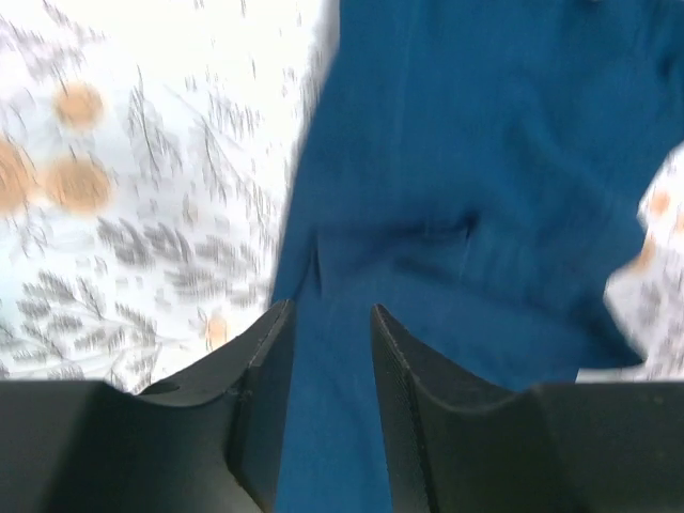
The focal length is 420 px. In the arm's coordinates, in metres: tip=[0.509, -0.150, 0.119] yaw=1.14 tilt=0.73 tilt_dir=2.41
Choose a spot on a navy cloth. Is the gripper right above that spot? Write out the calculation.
Navy cloth: at (490, 139)
Going straight down, the gripper lands at: (289, 262)
Gap right in the image ≈ 0.115 m
Gap up in the image ≈ 0.070 m
Image right, in the arm's axes = (cos(yaw), sin(yaw)) = (cos(1.14), sin(1.14)) = (0.418, 0.909)
Image up, in the arm's axes = (-sin(yaw), cos(yaw)) = (-0.909, 0.418)
Move = gap right * image right + gap up * image up = 0.115 * (0.418, 0.909) + 0.070 * (-0.909, 0.418) = (-0.016, 0.134) m
New position = tip + move = (0.509, -0.150) + (-0.016, 0.134) = (0.493, -0.016) m
Distance to move = sqrt((-0.016)^2 + 0.134^2) = 0.135 m
Lined up (within 0.02 m)? 0.135 >= 0.02, so no
